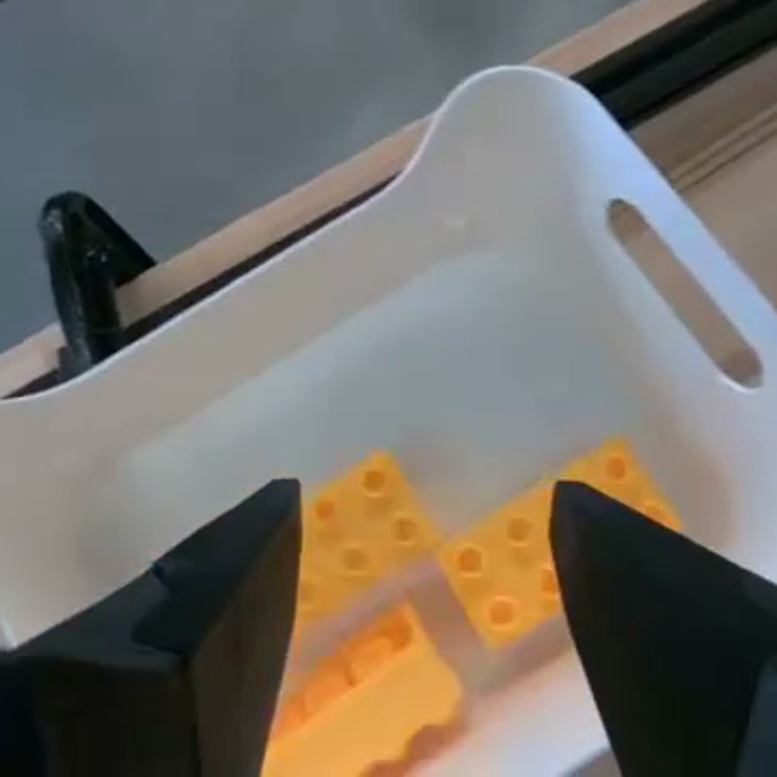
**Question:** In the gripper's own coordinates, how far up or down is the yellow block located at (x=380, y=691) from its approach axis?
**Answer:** The gripper should go 8.4 cm down.

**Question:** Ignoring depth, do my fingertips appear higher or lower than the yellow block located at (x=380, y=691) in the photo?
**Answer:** In the photo, the fingertips appear higher than the yellow block located at (x=380, y=691).

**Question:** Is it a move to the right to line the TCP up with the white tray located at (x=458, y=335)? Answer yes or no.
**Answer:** Yes

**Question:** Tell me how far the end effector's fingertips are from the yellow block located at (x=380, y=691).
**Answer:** 9.9 cm.

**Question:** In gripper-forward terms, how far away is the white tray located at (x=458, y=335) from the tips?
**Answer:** Close to 13.0 cm.

